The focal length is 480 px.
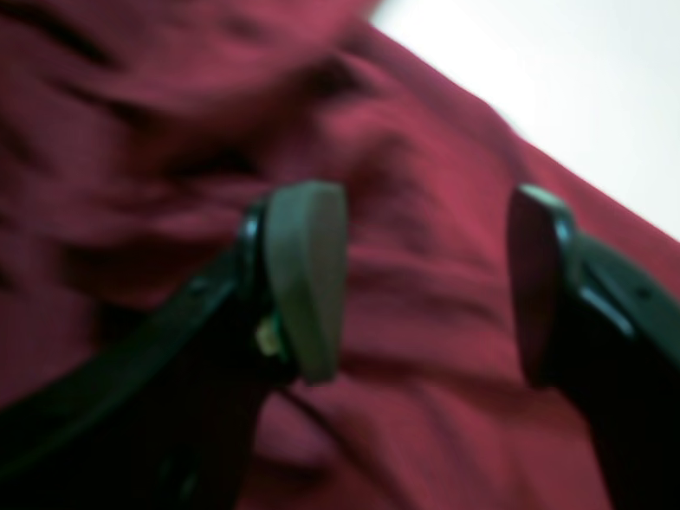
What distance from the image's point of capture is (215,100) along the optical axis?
0.17 metres

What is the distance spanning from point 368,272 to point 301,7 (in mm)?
117

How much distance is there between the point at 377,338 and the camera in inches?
5.90

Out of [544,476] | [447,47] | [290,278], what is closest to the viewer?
[290,278]

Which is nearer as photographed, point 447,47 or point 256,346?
point 256,346

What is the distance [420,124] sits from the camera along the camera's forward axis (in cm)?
17.4

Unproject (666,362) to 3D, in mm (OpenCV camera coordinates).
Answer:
(42, 14, 55)

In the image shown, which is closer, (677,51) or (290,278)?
(290,278)

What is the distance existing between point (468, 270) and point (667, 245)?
0.07 m

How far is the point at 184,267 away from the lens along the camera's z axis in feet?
0.52

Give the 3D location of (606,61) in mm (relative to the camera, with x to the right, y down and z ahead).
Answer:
(106, -77, 173)

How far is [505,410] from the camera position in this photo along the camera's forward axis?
0.14m

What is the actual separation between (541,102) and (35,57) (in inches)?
7.39

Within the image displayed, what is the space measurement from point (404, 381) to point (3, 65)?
0.595 ft

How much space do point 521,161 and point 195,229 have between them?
11.2 cm

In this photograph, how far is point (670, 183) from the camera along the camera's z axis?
158 millimetres

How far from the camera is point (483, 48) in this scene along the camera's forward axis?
18.3 centimetres

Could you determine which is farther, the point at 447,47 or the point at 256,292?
the point at 447,47

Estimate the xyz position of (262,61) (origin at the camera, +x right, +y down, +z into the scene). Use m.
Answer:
(-0.028, -0.072, 0.186)

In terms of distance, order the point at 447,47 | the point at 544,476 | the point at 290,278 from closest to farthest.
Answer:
the point at 290,278 → the point at 544,476 → the point at 447,47

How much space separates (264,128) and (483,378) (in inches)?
4.32

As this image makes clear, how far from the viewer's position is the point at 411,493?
0.14 m

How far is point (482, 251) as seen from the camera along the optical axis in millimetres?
156
